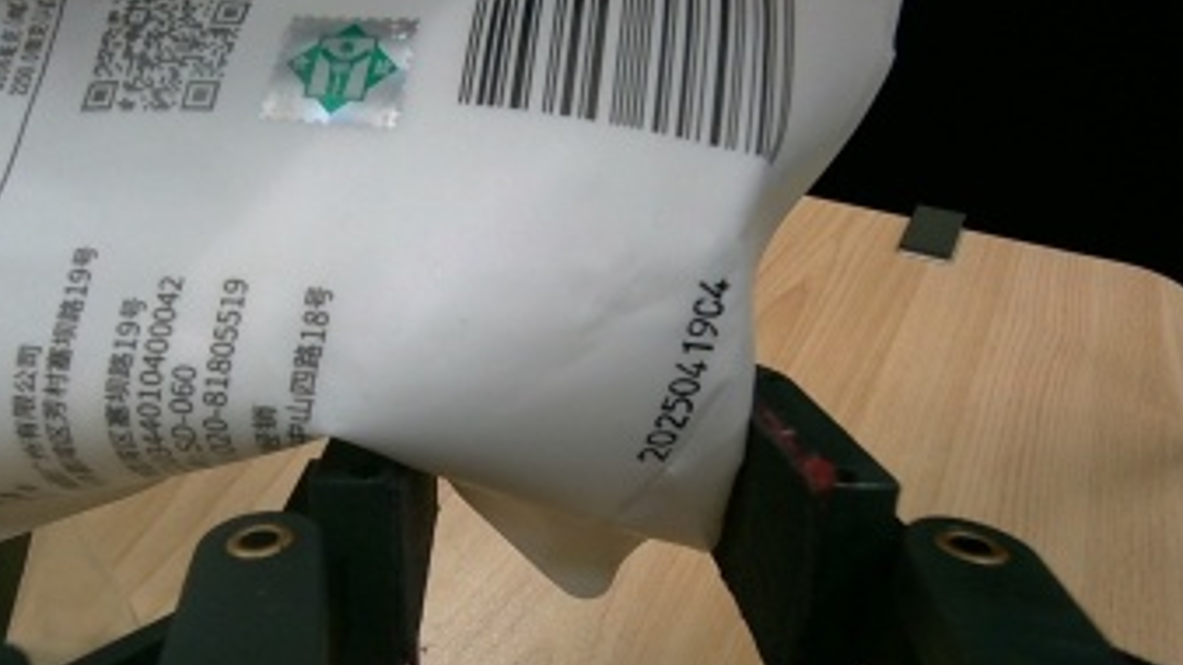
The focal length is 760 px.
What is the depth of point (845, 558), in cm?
7.2
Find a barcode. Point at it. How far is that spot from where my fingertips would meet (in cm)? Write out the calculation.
Where the fingertips would meet: at (559, 425), depth: about 11.4 cm
Barcode: at (631, 40), depth: about 7.3 cm
Forward = object depth - fingertip depth = 7.3 - 11.4 = -4.1 cm
Right of the fingertips: about 0.4 cm
Down from the fingertips: about -4.0 cm
Total distance = sqrt(forward^2 + right^2 + down^2) = sqrt((-4.1)^2 + 0.4^2 + (-4.0)^2) = 5.7 cm
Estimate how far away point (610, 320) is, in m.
0.073
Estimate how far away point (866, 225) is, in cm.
33.7
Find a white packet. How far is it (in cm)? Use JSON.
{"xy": [505, 145], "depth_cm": 7.4}
